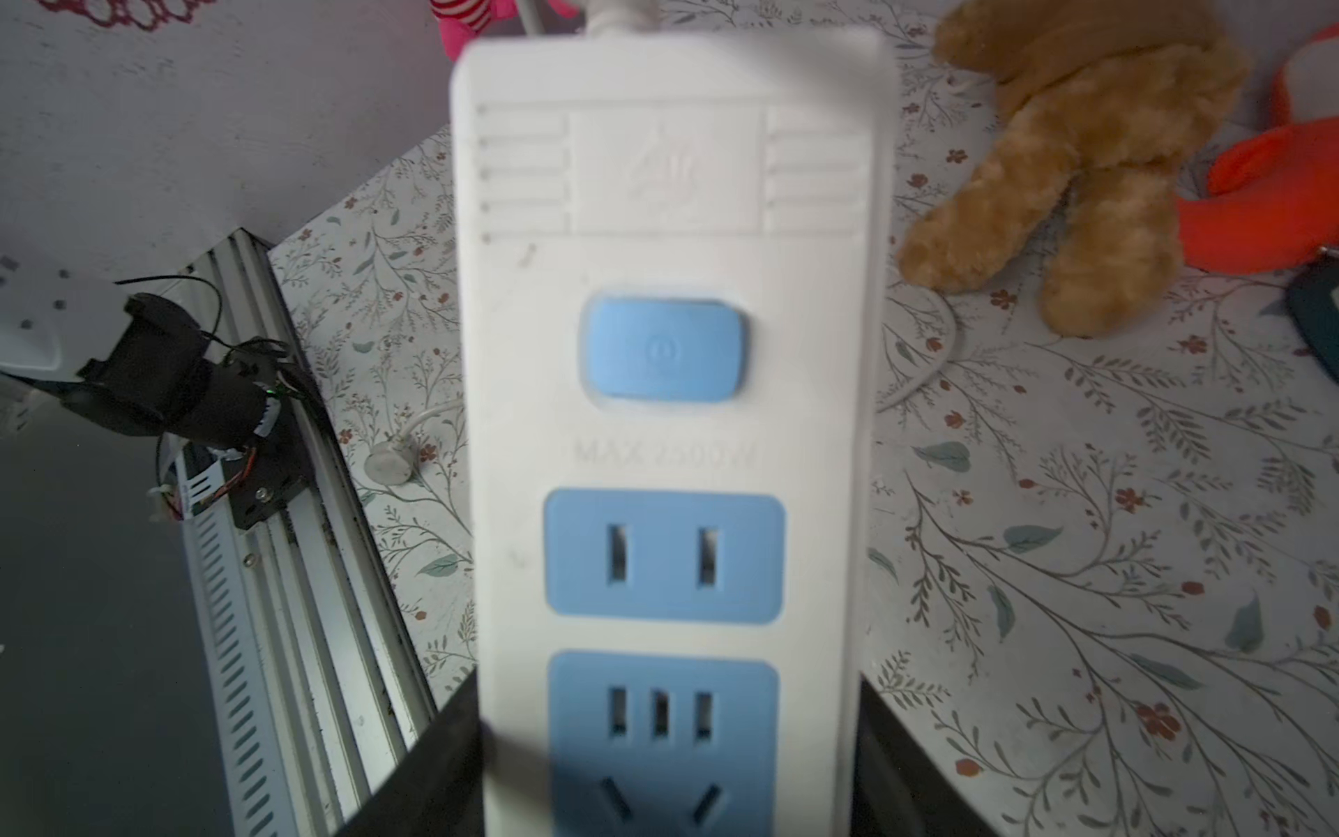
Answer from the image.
Measure the blue button for me, longest side. Measure in mm.
Answer:
Approx. 21 mm.
